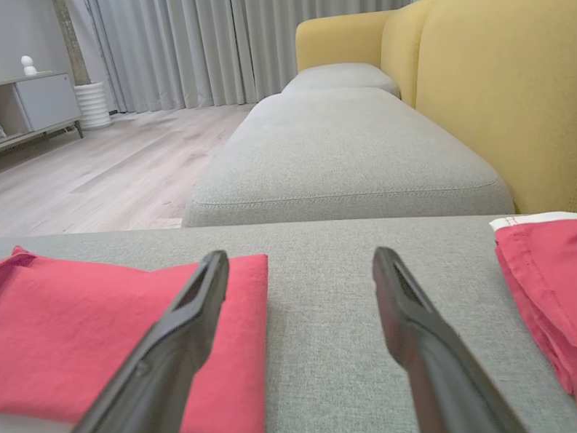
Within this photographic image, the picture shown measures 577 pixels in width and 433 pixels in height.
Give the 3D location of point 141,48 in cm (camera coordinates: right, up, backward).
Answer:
(-142.5, 163.1, -355.0)

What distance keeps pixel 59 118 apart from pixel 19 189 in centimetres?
97.5

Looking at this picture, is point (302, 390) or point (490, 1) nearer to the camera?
point (302, 390)

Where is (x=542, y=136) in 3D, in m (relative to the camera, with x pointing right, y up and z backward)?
(0.379, 0.120, -0.525)

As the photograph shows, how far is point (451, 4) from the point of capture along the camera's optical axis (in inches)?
41.46

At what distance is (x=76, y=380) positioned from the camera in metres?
0.179

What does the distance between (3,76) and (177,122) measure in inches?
47.97

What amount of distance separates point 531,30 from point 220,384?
0.676m

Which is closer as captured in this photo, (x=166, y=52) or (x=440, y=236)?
(x=440, y=236)

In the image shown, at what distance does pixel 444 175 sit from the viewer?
0.571 meters

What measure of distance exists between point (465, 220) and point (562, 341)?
21.6 cm

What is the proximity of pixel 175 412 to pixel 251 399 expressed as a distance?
118mm

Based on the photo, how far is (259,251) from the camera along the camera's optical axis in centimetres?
34.2

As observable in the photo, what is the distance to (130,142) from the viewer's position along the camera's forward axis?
8.304 feet

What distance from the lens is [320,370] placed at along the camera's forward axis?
20.5cm

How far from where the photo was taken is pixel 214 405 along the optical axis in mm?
171

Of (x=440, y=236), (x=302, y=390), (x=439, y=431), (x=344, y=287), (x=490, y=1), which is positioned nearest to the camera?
(x=439, y=431)

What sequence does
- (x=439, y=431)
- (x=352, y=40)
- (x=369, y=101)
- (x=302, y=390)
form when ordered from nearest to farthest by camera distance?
(x=439, y=431) < (x=302, y=390) < (x=369, y=101) < (x=352, y=40)

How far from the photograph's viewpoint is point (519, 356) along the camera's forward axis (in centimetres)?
20.1

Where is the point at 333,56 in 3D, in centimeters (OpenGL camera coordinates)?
(32.7, 115.7, -262.9)

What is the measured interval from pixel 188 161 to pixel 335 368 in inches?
75.63

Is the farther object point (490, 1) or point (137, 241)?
point (490, 1)

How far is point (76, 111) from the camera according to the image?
276.7cm
